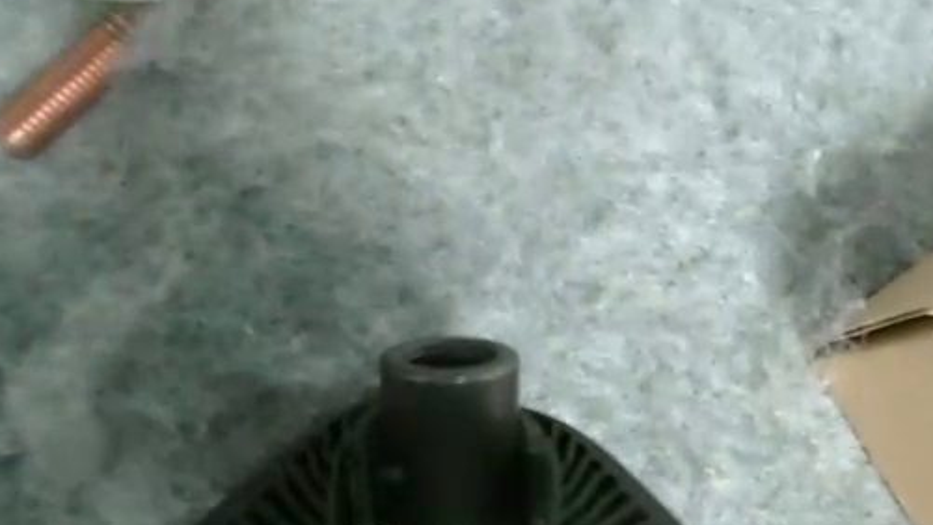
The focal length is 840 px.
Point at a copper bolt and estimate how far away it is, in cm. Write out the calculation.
Pixel: (69, 86)
Opposite edges: (3, 145), (136, 23)
Span in pixels = √((136 - 3)² + (145 - 23)²) = 180 px
Physical span ≈ 3.0 cm
Depth = focal length · physical span / span in pixels = 840 · 3.0 / 180 = 14.0 cm
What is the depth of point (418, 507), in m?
0.110
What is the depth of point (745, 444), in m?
0.166
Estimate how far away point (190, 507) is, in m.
0.136
